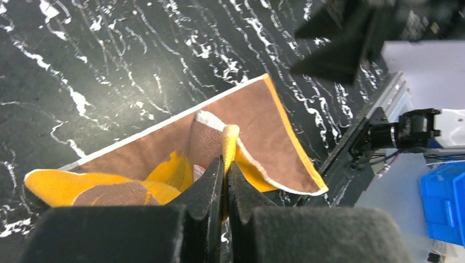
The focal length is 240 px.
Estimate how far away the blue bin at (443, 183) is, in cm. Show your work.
Real span ≈ 22.8 cm
Edges: (442, 166), (442, 240)
Span in pixels = 240 - 166 = 74 px
Distance from the camera = focal length · real span / span in pixels = 240 · 22.8 / 74 = 73.9 cm
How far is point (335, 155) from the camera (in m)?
0.523
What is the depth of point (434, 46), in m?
0.630
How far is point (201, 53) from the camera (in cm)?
37.0
